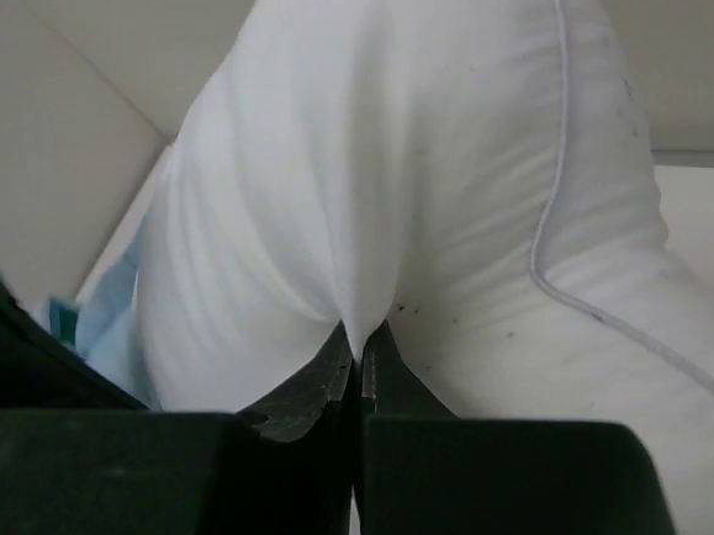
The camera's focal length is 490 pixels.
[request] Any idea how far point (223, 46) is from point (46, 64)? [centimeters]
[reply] 32.1 cm
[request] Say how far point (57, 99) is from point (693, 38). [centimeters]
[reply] 88.9 cm
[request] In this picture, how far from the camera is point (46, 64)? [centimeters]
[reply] 78.3 cm
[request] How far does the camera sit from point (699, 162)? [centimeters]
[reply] 54.3 cm
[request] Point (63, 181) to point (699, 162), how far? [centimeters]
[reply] 93.5 cm
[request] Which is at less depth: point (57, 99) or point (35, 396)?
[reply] point (35, 396)
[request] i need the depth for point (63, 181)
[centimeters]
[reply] 82.6 cm
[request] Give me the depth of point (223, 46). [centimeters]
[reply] 68.1 cm
